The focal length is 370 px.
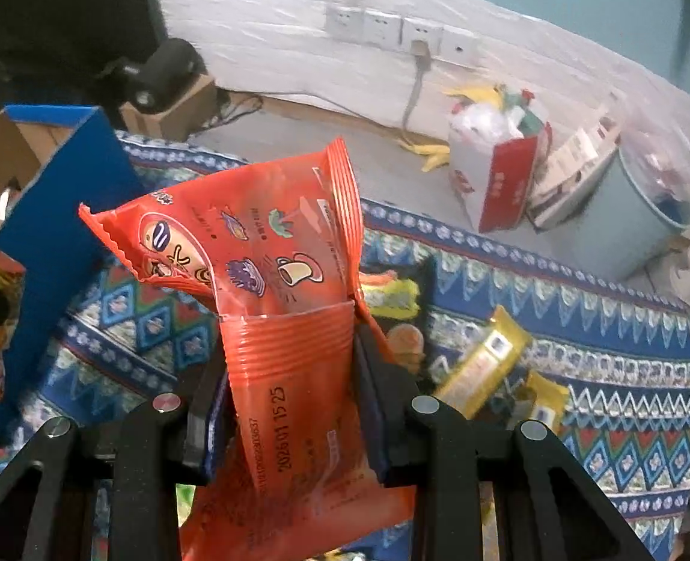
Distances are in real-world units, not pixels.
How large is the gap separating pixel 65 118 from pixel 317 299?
33.7 cm

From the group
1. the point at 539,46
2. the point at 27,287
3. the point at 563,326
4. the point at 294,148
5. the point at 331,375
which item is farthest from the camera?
the point at 294,148

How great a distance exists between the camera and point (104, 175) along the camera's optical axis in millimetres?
267

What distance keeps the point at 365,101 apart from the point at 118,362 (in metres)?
0.823

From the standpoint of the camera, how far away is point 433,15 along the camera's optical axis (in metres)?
0.597

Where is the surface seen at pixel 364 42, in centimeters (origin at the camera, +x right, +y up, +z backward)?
(5.9, 52.2, -70.4)

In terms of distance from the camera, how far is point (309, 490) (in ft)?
0.335

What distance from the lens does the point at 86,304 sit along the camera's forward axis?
0.261 metres

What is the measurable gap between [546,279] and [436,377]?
0.431 ft

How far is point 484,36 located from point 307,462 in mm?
790

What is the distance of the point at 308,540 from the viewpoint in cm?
10.1

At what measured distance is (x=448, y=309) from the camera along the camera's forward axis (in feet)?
0.988

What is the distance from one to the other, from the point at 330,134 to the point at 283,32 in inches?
11.47

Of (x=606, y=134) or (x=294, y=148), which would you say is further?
(x=294, y=148)

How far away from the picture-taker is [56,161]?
20.8cm

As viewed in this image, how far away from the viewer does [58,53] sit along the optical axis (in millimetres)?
524

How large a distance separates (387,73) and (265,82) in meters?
0.346

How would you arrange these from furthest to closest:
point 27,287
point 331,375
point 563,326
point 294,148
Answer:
point 294,148 → point 563,326 → point 27,287 → point 331,375

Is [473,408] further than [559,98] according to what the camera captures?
No

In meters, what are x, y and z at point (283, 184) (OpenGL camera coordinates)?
(-0.019, 0.030, -0.111)

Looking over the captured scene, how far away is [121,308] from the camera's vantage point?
266 millimetres

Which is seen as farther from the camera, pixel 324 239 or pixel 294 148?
pixel 294 148

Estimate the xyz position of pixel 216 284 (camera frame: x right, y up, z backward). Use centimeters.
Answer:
(-3.0, -0.1, -8.5)
